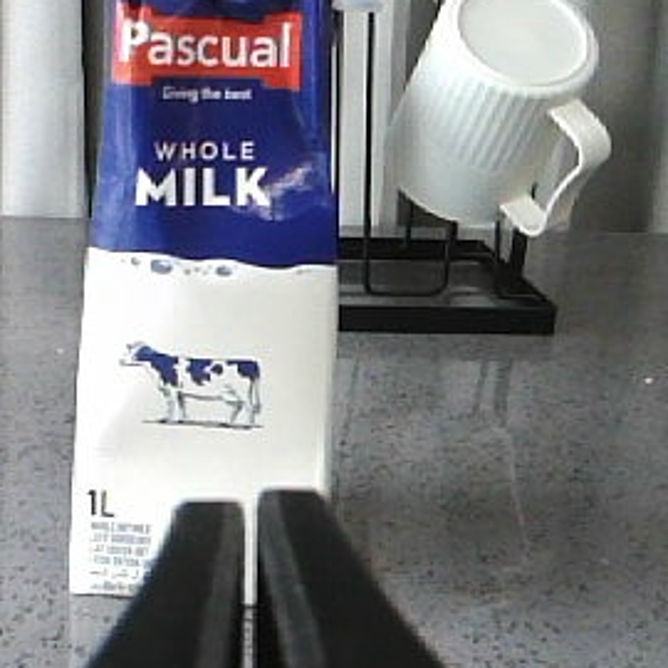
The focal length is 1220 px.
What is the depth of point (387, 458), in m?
0.46
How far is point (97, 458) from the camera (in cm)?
34.2
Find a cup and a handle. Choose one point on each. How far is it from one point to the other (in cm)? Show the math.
Cup: at (488, 107), depth ≈ 54.5 cm
Handle: at (582, 127), depth ≈ 54.1 cm
Offset in the image plane ≈ 4.2 cm
Depth offset = 54.5 − 54.1 = 0.4 cm
Total distance = √(offset in the image plane² + depth offset²) = √(4.2² + 0.4²) = 4.2 cm
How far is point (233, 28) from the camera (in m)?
0.32
